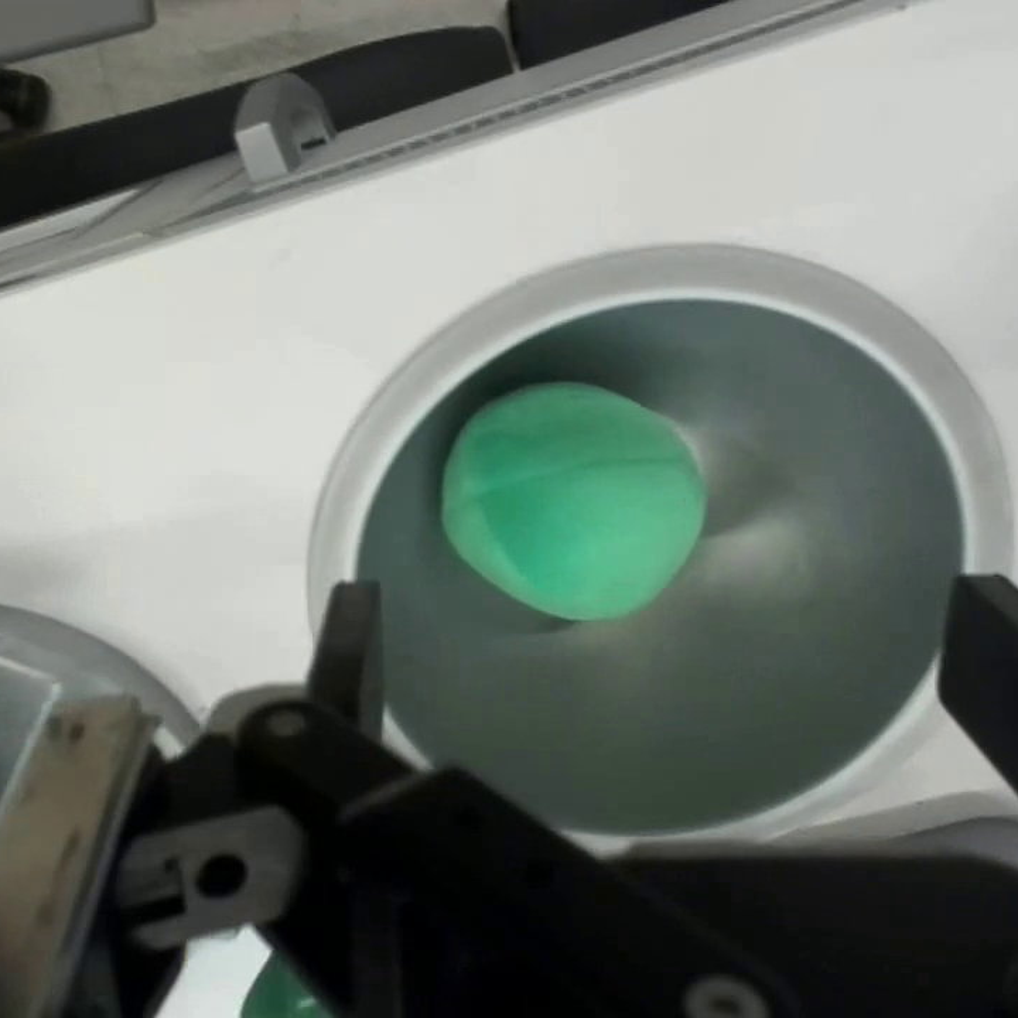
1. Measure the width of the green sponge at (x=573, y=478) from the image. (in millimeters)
roughly 63 millimeters
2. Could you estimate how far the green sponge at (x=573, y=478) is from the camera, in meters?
roughly 0.236 meters
